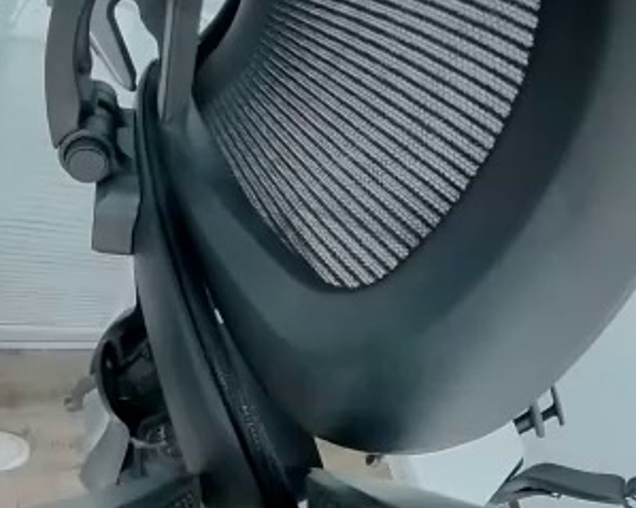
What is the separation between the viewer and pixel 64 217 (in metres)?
0.722

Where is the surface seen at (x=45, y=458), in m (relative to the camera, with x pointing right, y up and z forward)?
(-0.785, -0.575, 0.603)

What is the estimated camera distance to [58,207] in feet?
2.307

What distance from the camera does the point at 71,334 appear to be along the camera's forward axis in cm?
85.4

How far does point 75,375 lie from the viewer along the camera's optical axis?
2.723ft

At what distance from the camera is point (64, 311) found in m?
0.821

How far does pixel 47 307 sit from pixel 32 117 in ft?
1.883

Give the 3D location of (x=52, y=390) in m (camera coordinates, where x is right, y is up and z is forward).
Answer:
(-0.846, -0.412, 0.747)

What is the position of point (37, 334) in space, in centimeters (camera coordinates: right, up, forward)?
(-91.9, -23.4, 78.8)

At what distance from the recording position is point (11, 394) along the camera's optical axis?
64.6 centimetres

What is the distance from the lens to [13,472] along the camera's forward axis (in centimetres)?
51.3

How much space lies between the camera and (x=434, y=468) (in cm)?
53.1

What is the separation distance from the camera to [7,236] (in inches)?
25.81
